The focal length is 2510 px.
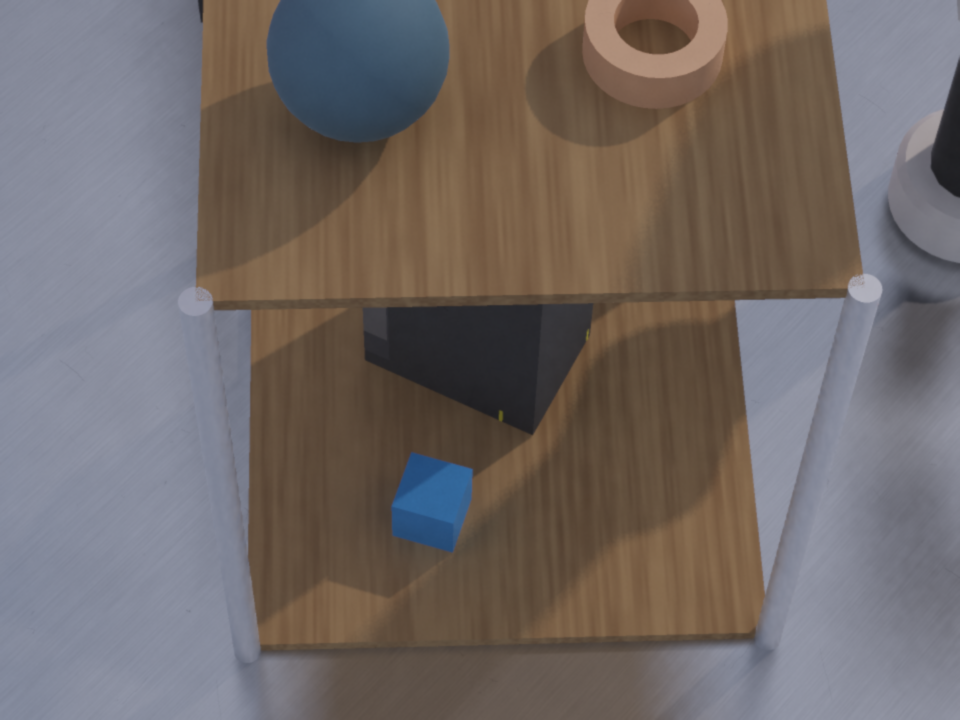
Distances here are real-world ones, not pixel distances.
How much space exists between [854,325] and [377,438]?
35.0 cm

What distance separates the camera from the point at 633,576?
1173 mm

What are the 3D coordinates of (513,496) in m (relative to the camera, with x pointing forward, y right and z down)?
(1.194, 0.016, 0.065)

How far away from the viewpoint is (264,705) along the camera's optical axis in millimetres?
1144

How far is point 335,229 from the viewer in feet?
3.00

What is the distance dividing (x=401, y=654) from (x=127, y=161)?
0.31 metres

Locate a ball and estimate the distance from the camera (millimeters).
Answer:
(358, 64), 882 millimeters

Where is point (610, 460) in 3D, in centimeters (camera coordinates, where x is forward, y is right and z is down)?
(120.5, 6.3, 4.8)

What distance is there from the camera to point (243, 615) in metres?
1.11

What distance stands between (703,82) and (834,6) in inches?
17.27

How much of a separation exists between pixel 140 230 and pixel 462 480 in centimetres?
23.3

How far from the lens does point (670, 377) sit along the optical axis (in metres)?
1.23

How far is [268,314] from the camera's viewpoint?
4.079 feet

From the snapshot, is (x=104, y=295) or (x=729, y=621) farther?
(x=104, y=295)

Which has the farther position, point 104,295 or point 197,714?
point 104,295

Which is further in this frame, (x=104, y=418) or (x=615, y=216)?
(x=104, y=418)

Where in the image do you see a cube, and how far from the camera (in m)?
[431,502], 1.158 m

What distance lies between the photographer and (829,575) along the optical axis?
118.3cm

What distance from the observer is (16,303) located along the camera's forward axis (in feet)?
4.11
